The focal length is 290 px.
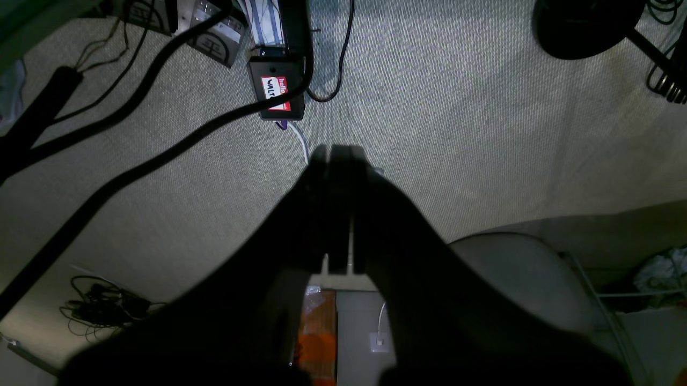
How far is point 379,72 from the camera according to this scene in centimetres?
52.3

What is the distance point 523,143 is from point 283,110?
1.660 ft

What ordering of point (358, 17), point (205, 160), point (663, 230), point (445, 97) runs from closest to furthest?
point (358, 17)
point (445, 97)
point (205, 160)
point (663, 230)

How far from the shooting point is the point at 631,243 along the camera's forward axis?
895mm

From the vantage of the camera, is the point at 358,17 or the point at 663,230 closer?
the point at 358,17

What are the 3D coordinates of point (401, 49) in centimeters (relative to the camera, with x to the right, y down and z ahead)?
(9.8, -24.2, 49.4)

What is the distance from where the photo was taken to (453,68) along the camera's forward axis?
51.6cm

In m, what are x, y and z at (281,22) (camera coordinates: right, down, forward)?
(-0.088, -0.243, 0.418)

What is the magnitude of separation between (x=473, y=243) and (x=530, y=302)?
202mm

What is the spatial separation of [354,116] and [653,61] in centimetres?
53.3

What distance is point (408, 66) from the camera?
51.5 centimetres

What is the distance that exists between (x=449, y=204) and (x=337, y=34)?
498 mm

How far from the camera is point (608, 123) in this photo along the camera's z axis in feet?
1.950

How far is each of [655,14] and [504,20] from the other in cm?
24.5

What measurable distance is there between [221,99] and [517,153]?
0.629 metres

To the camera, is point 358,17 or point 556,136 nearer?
point 358,17

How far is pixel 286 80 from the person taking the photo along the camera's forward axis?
0.474 metres

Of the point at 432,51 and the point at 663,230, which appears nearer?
the point at 432,51

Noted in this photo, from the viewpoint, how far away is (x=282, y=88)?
1.593ft

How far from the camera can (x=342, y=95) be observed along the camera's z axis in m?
0.553

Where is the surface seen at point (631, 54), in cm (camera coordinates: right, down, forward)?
(49.6, -23.9, 49.7)

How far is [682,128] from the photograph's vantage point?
0.600 metres

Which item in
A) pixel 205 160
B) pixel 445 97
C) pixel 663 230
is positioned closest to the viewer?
pixel 445 97
